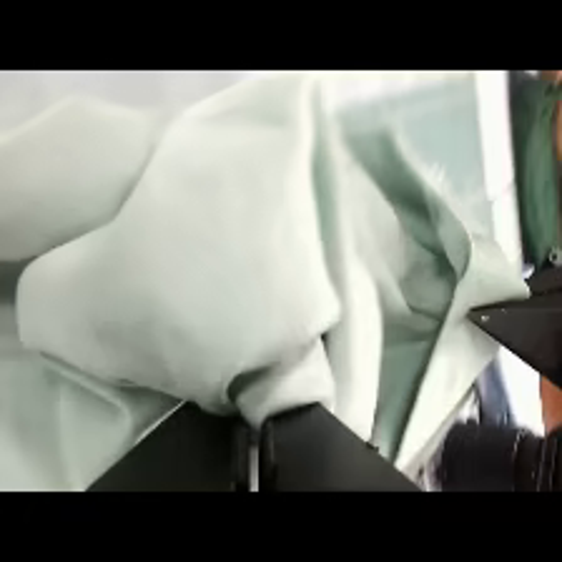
**Question:** What is the depth value of the spot at pixel <503, 452>, in mm? Digits only.
**Answer:** 589

**Question:** Distance of the spot at pixel <342, 99> relative to the spot at pixel <528, 161>, in mm? Digits only.
**Answer:** 560

**Question:** which is nearer, the spot at pixel <427, 144> or the spot at pixel <528, 161>
**Answer:** spot at pixel <427, 144>

**Question:** How far does the spot at pixel <405, 89> lie from the point of view of this shot, in mm? Digits only.
**Answer:** 642

